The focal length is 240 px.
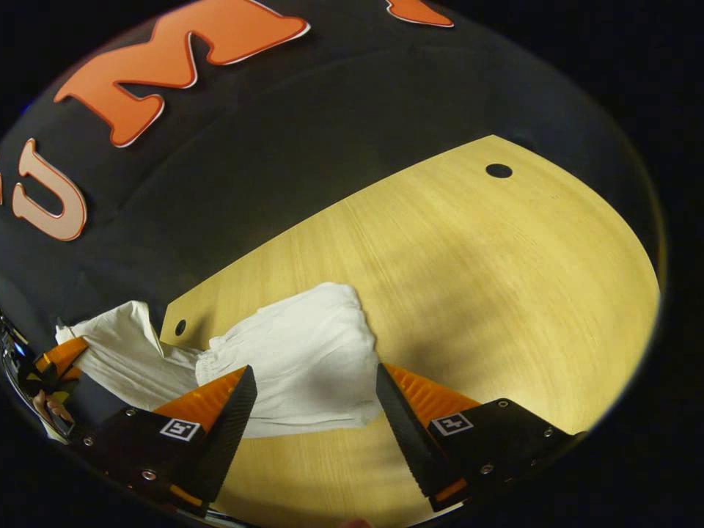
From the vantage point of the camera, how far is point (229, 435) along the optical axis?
0.068 m

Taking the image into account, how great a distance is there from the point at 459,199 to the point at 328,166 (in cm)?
27.3

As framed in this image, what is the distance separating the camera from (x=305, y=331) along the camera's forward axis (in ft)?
1.063

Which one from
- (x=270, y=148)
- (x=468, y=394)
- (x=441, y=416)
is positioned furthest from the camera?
(x=270, y=148)

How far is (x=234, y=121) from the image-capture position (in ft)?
0.976

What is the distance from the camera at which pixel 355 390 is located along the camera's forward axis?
0.811ft

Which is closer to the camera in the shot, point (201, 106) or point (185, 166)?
point (201, 106)

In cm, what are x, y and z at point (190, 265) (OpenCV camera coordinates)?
(-42.2, 0.1, 51.2)

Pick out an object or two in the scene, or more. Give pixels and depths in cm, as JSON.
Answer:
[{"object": "wooden table", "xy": [483, 279], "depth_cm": 29.6}, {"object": "white trousers", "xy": [293, 367], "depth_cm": 28.7}]

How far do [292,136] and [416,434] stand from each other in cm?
47.8

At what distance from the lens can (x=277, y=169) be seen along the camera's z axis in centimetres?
41.6

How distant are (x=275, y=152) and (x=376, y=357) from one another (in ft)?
1.400

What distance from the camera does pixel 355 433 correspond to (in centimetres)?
22.7

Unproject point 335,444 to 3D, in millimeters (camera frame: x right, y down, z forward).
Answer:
(-6, 268, 222)

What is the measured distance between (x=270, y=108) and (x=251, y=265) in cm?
41.6

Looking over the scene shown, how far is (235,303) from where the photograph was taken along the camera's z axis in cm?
48.8

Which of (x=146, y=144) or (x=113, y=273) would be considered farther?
(x=113, y=273)

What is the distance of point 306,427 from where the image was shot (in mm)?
235
